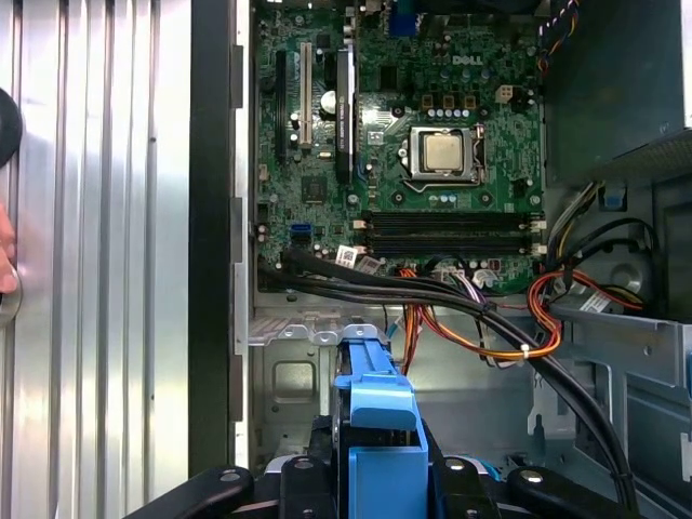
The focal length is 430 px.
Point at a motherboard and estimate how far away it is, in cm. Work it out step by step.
Position in the image: (400, 121)
Edges: (259, 146), (541, 149)
Size in the image = √((541 − 259)² + (149 − 146)²) = 282 px
Real size ≈ 24.4 cm
Depth = focal length × real size / size in the image = 430 × 24.4 / 282 = 37.2 cm
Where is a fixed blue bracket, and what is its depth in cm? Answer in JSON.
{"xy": [383, 400], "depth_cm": 11.0}
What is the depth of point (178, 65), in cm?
38.0
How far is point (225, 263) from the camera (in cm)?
20.1
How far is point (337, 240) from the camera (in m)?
0.36
